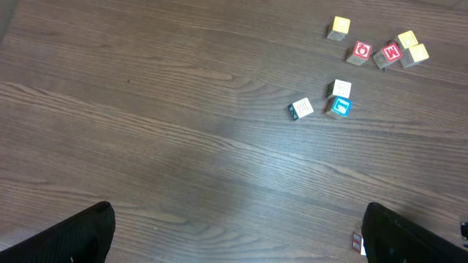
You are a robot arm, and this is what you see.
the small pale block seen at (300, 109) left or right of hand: Right
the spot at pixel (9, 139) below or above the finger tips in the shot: Above
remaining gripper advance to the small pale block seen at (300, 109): 0.331 m
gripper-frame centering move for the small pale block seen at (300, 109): Right: 0.117 m, down: 0.079 m
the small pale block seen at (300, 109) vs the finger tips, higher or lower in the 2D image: Higher
